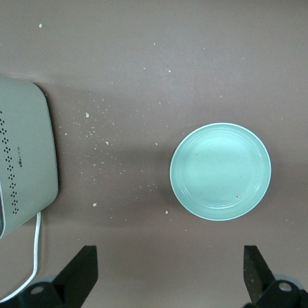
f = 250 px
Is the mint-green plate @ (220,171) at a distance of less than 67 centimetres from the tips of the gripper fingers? yes
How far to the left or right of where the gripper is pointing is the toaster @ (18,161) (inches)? Just about 9.6 inches left.
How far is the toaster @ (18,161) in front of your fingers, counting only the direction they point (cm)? Approx. 20.9 centimetres.
